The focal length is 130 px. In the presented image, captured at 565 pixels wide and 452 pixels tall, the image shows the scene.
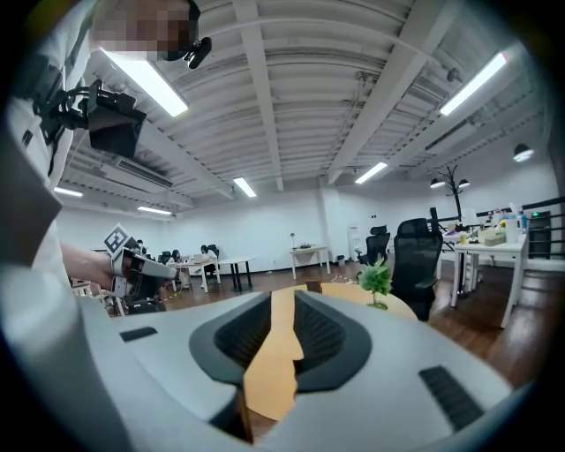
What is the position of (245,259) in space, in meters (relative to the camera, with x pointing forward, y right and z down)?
(3.125, -0.863, 0.850)

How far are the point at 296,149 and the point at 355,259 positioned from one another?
365.2 cm

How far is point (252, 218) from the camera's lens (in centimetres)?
445.5

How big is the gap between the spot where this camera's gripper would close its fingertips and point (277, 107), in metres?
2.302

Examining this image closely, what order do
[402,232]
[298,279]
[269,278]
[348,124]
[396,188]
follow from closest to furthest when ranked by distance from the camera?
[402,232], [348,124], [298,279], [269,278], [396,188]

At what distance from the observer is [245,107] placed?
1490 millimetres

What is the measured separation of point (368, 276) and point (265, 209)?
414.5 cm

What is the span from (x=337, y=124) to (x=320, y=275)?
11.342 feet

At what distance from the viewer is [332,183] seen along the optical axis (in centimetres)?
427.5

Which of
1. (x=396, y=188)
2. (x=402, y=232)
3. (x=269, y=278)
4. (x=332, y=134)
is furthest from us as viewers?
(x=396, y=188)

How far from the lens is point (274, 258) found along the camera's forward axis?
4351mm

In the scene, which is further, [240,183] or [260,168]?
[260,168]

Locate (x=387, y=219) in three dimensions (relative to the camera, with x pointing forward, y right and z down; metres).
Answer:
(4.241, 3.971, -0.180)

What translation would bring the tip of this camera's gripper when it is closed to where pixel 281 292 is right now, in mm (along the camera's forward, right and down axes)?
(922, 5, 513)

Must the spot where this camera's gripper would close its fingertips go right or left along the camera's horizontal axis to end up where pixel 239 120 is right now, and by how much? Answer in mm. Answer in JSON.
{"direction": "left", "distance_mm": 642}

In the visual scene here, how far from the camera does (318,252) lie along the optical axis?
4271mm

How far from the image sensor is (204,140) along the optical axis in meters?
1.959

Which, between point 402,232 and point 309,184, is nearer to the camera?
point 402,232

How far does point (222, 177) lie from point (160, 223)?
3921mm

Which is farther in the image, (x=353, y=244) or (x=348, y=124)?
(x=353, y=244)

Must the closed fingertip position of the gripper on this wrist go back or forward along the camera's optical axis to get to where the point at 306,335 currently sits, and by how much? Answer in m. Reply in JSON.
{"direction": "back", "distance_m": 0.034}

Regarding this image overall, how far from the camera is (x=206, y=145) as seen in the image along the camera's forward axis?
2.080 metres

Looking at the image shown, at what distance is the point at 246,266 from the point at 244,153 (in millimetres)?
2743

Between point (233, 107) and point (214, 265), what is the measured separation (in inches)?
163.60

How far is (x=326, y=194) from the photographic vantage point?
4234mm

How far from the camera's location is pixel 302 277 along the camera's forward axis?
3.421 meters

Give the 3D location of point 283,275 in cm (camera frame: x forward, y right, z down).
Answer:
(381.7, 7.2, 154.2)
